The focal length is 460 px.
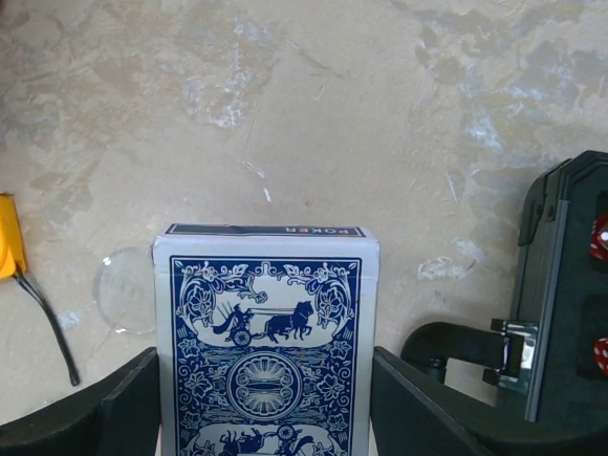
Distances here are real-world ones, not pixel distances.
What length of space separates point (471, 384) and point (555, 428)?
58 millimetres

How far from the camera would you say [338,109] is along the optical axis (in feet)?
0.973

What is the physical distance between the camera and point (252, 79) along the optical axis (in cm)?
30.2

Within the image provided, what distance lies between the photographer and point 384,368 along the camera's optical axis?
0.121m

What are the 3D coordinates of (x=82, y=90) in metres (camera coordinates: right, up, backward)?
(-0.155, 0.096, -0.310)

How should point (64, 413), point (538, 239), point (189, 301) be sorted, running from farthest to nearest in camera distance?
point (538, 239) → point (189, 301) → point (64, 413)

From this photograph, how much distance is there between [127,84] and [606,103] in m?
0.305

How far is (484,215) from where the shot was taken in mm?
285

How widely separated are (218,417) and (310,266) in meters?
0.054

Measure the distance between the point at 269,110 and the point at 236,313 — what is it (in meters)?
0.198

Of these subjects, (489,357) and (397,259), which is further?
(397,259)

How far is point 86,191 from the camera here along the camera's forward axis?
0.996 feet

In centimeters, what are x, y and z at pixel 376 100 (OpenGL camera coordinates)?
(4.6, 8.1, -29.5)

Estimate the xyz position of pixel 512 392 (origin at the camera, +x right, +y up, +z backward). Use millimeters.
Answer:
(107, -85, -238)

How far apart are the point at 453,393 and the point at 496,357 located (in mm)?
157

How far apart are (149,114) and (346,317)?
232mm

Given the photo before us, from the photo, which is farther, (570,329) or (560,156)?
(560,156)

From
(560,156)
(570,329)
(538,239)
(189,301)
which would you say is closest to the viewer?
(189,301)

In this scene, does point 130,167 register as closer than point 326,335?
No

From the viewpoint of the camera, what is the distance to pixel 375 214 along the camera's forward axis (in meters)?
0.289

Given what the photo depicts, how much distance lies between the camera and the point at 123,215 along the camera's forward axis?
11.83 inches

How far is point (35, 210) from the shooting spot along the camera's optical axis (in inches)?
12.01

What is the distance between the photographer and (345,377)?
135 mm
